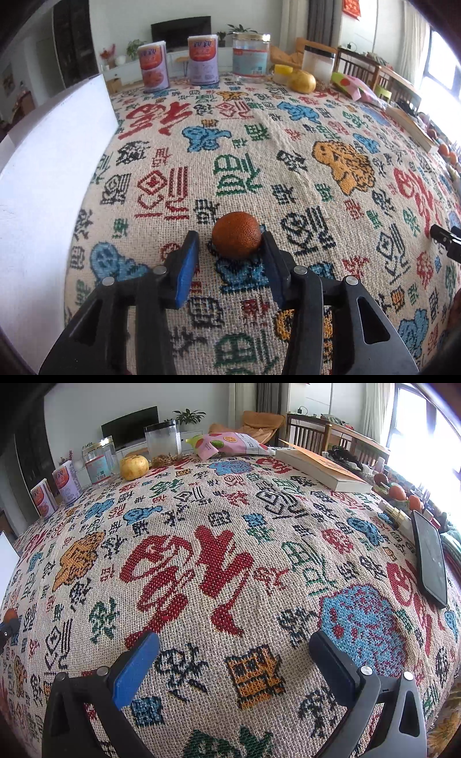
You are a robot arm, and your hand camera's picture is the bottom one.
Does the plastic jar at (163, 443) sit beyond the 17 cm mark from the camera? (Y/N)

Y

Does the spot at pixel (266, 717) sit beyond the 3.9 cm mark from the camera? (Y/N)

Y

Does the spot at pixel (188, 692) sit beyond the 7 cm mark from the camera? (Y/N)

Y

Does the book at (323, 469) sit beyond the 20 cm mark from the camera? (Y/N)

Y

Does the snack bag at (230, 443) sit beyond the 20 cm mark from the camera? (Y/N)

Y

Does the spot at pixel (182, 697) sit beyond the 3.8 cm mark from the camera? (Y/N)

Y

